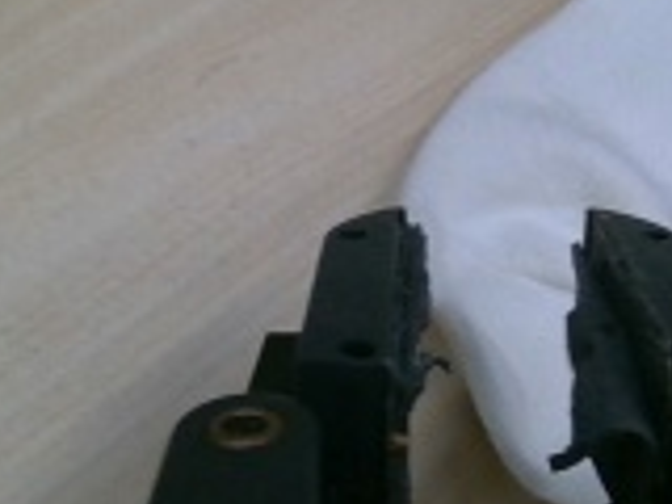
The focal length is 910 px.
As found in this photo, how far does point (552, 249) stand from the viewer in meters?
0.128

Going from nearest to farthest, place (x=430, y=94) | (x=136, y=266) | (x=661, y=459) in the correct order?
(x=661, y=459) → (x=136, y=266) → (x=430, y=94)

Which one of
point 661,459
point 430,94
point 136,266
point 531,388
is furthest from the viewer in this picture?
point 430,94

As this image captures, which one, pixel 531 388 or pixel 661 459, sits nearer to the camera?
pixel 661 459

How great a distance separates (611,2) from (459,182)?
6.2 cm

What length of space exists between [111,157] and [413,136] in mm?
49

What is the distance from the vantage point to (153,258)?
13.6 cm

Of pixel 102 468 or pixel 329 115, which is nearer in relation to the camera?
pixel 102 468

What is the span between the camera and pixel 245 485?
0.062 m

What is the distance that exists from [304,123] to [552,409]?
0.215 feet

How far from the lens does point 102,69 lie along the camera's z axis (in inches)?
5.95

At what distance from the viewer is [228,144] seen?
147 millimetres

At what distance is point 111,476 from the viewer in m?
0.121

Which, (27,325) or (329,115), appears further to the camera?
(329,115)

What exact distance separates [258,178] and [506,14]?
60 mm

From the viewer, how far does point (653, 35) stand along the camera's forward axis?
6.54 inches

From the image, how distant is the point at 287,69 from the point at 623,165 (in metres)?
0.058

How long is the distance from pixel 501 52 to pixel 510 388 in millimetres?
75

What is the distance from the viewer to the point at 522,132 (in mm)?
142

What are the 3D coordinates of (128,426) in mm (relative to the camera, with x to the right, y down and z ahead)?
(-27, 23, 124)

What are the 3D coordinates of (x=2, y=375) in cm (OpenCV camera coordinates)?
(-4.4, 1.7, 12.6)

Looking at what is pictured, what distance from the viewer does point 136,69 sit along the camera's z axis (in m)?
0.152

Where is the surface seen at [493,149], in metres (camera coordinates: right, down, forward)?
(0.024, -0.016, 0.138)
